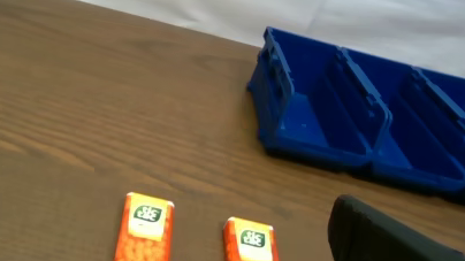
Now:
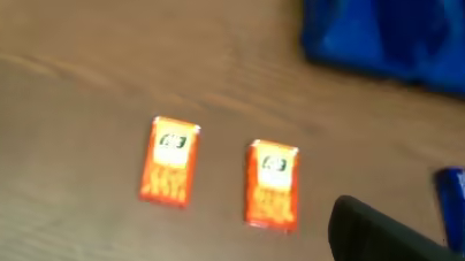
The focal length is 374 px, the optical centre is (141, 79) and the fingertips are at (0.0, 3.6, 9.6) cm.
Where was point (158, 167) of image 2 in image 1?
[132, 241]
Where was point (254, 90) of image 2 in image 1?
[223, 175]
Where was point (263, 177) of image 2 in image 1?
[243, 253]
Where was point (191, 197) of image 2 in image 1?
out of view
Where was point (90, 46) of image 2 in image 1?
[61, 131]
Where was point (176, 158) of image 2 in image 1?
[152, 231]
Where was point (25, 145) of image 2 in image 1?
out of view
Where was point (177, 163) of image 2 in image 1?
[153, 237]
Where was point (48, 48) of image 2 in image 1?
[19, 130]
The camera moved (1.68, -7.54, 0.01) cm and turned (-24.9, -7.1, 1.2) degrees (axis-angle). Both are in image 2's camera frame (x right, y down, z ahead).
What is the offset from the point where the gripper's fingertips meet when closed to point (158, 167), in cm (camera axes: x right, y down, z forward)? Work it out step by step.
Match in image 1: (132, 241)
Lens distortion: small
Without the rotation = (132, 241) rotated by (24.9, 7.1, -1.2) degrees = (180, 69)
Parallax in y = 69 - 167 = -98 px
Pixels from centre = 69 - 79 = -10 px
Depth = (focal length × move down - pixels from centre × move ahead) / parallax = (374 × (-7.54) - (-10) × 0.01) / (-98) = (-2819.96 - (-0.1)) / (-98) = -2819.86 / (-98) = 28.8 cm
Right of the camera = (x - centre x) × depth / focal length = (158 - 141) × 28.8 / 374 = 1.3 cm
Down from the camera = (y - centre y) × depth / focal length = (167 - 79) × 28.8 / 374 = 6.8 cm
Offset = (right, down, depth) - fingertips = (1.3, 6.8, 28.8) - (0.0, 3.6, 9.6) = (1.3, 3.2, 19.2) cm
Between the fingers? no
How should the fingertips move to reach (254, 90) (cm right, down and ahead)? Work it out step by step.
Match in image 1: (223, 175)
Lens distortion: small
Without the rotation = (223, 175) rotated by (24.9, 7.1, -1.2) degrees = (273, 8)
Parallax in y = 8 - 90 = -82 px
Pixels from centre = 8 - 79 = -71 px
Depth = (focal length × move down - pixels from centre × move ahead) / parallax = (374 × (-7.54) - (-71) × 0.01) / (-82) = (-2819.96 - (-0.71)) / (-82) = -2819.25 / (-82) = 34.4 cm
Right of the camera = (x - centre x) × depth / focal length = (254 - 141) × 34.4 / 374 = 10.4 cm
Down from the camera = (y - centre y) × depth / focal length = (90 - 79) × 34.4 / 374 = 1.0 cm
Offset = (right, down, depth) - fingertips = (10.4, 1.0, 34.4) - (0.0, 3.6, 9.6) = (10.4, -2.6, 24.8) cm
Between the fingers? no
